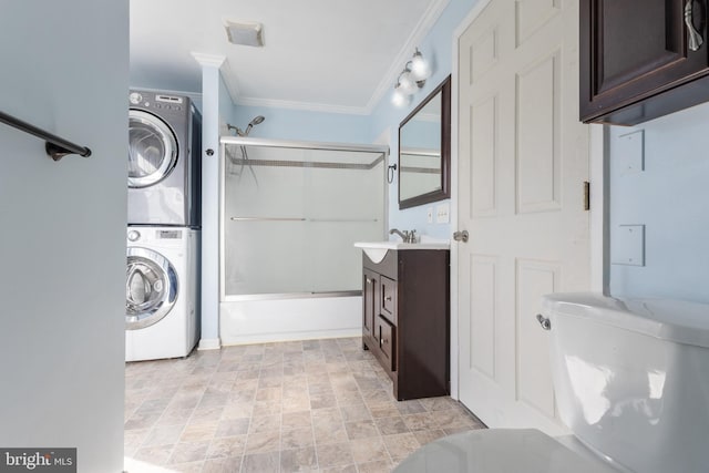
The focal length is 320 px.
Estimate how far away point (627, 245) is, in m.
0.91
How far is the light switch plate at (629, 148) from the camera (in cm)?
90.1
